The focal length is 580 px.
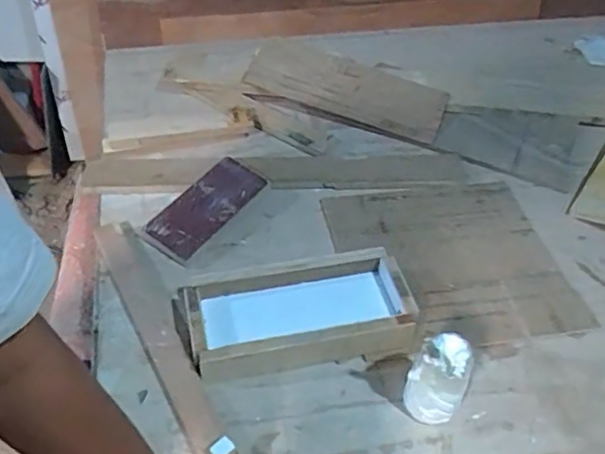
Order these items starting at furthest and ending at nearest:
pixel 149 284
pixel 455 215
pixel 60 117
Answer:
pixel 60 117
pixel 455 215
pixel 149 284

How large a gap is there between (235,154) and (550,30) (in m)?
0.795

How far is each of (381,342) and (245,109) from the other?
498 millimetres

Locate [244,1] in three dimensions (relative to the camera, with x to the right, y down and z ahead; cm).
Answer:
(-15.7, -61.3, 157.7)

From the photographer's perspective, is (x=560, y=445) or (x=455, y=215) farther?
(x=455, y=215)

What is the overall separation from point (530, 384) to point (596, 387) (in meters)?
0.079

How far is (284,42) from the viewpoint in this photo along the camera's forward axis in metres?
1.129

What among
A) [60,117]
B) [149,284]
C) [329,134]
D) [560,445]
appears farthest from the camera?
[60,117]

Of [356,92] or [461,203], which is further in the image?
[356,92]

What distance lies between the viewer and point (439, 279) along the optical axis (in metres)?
0.816

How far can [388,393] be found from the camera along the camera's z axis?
27.45 inches

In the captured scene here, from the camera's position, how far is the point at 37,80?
167.7 cm

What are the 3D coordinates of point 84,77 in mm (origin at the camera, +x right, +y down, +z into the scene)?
(-628, -429, 1646)

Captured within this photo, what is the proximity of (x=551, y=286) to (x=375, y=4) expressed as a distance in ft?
3.381

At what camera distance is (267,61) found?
108.5 cm

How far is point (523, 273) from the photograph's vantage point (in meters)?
0.834

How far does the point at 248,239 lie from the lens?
34.09 inches

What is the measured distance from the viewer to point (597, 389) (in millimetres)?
716

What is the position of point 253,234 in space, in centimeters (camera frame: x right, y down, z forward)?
(-7.5, 1.1, 87.2)

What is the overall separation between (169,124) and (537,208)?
0.628 meters

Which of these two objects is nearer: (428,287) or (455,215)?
(428,287)

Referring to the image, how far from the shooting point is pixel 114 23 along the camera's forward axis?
1535 millimetres

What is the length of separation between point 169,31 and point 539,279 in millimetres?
1165
